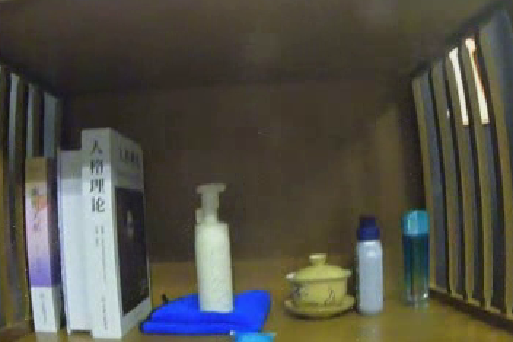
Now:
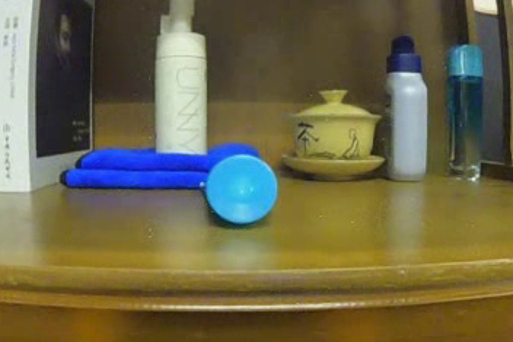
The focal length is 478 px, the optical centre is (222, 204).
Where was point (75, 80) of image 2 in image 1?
[137, 252]
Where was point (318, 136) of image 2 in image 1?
[307, 292]
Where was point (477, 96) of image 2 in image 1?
[423, 247]
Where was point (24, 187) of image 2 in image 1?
[116, 335]
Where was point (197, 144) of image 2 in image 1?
[226, 301]
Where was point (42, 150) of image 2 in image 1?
[125, 310]
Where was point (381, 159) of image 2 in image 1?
[353, 301]
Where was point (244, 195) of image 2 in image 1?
out of view
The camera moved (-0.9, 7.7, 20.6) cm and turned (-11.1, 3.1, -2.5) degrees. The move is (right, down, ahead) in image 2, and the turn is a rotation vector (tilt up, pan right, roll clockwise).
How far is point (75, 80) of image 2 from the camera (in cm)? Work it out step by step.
In image 1: (137, 252)
Lens distortion: too large to triangulate
Depth ≈ 41.6 cm
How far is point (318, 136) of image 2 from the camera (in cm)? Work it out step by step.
In image 1: (307, 292)
Lens distortion: too large to triangulate
Depth ≈ 37.9 cm
